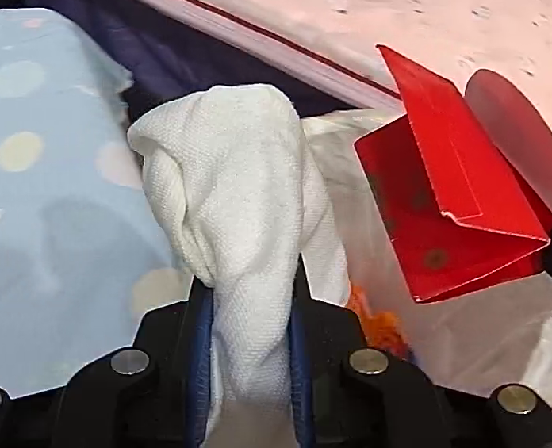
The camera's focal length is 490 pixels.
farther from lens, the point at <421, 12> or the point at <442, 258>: The point at <421, 12>.
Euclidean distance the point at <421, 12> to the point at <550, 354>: 0.311 meters.
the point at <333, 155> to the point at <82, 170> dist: 0.175 meters.
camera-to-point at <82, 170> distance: 0.295 meters.
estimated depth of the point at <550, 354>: 0.246 meters.
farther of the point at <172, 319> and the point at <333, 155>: The point at <333, 155>.
